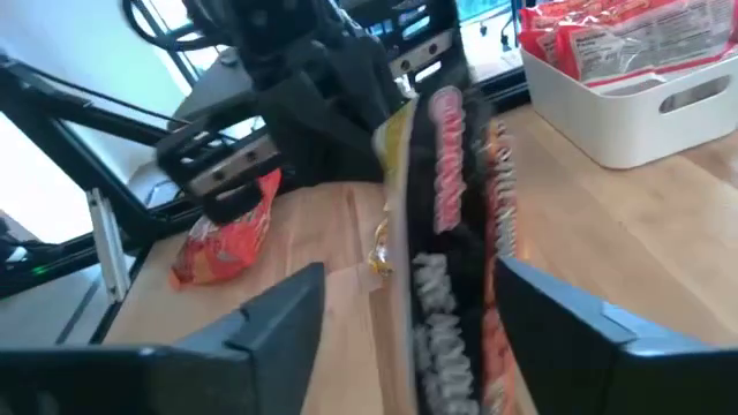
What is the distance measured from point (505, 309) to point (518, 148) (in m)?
0.373

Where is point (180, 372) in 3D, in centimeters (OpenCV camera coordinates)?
(-2.2, 1.8, 4.1)

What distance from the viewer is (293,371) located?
3.07 inches

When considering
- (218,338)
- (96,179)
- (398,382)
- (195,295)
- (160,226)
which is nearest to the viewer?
(218,338)

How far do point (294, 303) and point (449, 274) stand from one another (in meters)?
0.064

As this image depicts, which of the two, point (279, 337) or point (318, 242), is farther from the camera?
point (318, 242)

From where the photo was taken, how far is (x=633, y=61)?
0.339 metres

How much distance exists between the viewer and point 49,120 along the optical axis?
0.425 meters

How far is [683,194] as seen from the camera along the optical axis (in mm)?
308

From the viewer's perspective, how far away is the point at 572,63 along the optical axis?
35.3 cm

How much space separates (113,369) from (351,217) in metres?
0.404

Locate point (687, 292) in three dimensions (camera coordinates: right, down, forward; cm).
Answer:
(21.0, 5.7, 24.9)

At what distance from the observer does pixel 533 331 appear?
0.268ft

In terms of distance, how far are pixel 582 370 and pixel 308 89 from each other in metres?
0.159

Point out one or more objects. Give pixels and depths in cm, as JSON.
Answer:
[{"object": "packet", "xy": [454, 231], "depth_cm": 12.6}]

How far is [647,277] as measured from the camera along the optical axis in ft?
0.873

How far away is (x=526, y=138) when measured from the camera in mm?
439

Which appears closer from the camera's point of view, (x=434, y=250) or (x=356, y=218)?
(x=434, y=250)
